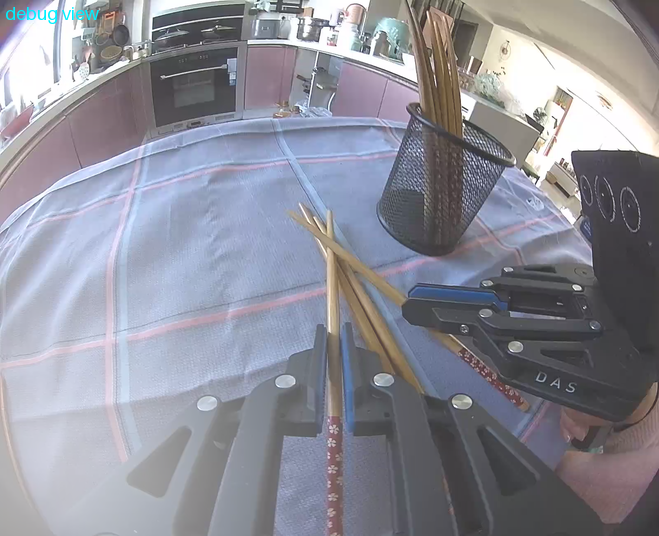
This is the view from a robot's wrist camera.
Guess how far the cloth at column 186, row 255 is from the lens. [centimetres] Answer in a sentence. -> That's 15.1 cm.
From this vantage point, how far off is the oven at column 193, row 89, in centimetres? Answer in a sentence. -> That's 151.1 cm.
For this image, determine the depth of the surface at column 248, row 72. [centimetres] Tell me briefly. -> Approximately 161.6 cm.
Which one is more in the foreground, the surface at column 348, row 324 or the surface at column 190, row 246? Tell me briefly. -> the surface at column 348, row 324
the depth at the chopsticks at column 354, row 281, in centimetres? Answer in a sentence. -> Its depth is about 15.9 cm.
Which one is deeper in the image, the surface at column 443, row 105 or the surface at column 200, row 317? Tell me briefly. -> Probably the surface at column 443, row 105.
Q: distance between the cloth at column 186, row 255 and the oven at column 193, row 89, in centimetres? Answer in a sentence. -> It comes to 228.1 cm.
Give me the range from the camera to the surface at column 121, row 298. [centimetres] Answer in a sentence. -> I'd estimate 12.1 cm.
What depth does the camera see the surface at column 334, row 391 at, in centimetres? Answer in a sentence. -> It's roughly 10.7 cm from the lens.
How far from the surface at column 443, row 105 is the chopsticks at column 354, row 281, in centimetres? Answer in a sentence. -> They're about 15.8 cm apart.
